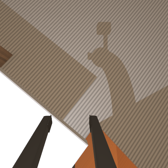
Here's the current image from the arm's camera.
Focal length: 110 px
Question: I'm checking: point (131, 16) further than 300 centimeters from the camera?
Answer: no

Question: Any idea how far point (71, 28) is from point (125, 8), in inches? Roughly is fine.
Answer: roughly 25 inches

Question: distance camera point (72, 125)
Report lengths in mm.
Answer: roughly 951 millimeters

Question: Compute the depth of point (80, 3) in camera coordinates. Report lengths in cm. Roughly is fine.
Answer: roughly 114 centimeters

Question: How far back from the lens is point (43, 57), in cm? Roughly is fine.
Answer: roughly 102 centimeters

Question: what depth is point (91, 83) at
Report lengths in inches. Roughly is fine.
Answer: roughly 40 inches

